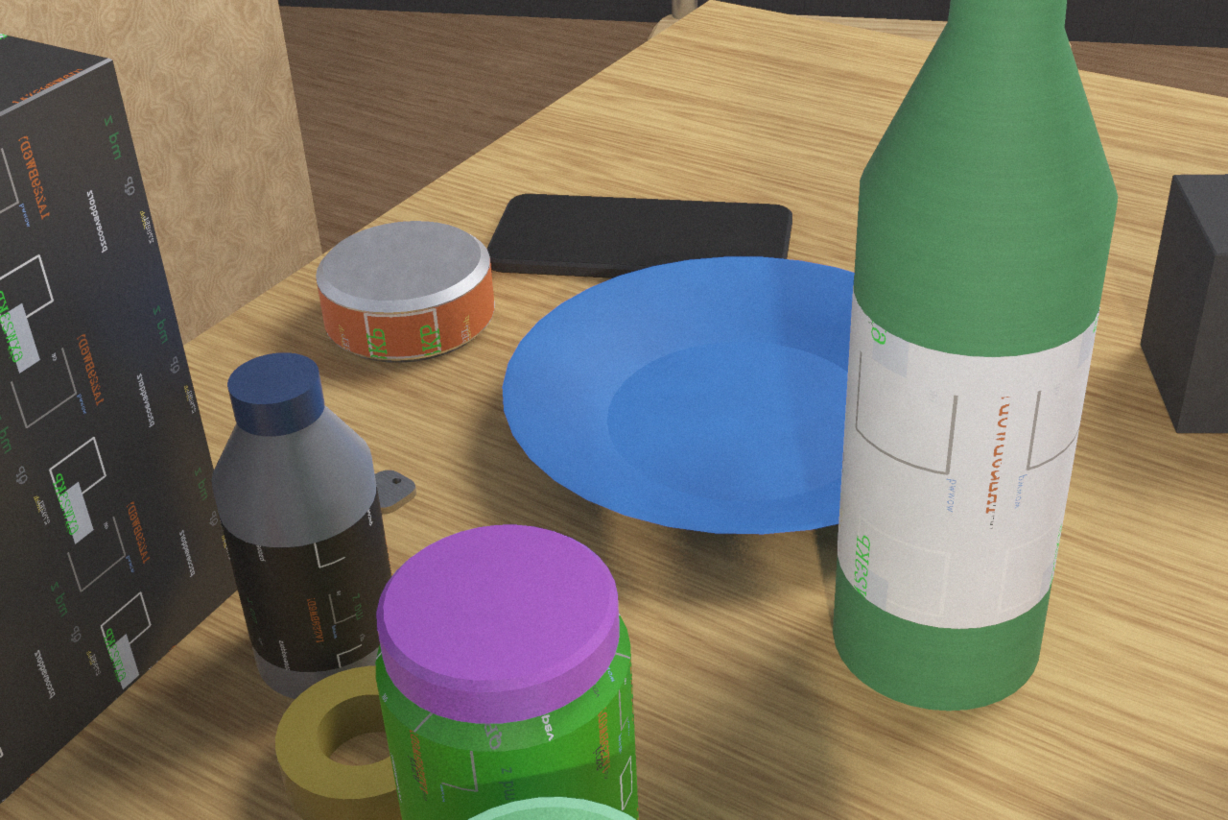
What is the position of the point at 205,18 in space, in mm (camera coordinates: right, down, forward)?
(-496, -475, 1841)

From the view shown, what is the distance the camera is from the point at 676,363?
0.711 meters

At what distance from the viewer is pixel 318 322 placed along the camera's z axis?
76.2 cm

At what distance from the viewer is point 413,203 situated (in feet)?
2.825

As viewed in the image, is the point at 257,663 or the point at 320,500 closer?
the point at 320,500

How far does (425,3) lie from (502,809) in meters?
2.751

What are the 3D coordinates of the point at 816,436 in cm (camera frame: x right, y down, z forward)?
(8.9, 1.2, 66.1)

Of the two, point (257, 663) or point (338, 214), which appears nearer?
point (257, 663)

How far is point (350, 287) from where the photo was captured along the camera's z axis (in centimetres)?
71.9

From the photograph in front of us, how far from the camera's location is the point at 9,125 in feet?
1.461

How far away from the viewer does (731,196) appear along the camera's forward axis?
2.796ft

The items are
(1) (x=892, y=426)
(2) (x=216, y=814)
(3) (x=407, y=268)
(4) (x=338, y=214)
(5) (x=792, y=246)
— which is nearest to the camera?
(1) (x=892, y=426)

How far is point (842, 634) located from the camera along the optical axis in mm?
550

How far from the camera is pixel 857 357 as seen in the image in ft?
1.584

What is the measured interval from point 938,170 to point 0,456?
30.0 cm

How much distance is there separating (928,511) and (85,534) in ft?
0.930

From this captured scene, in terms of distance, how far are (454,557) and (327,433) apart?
0.396 feet
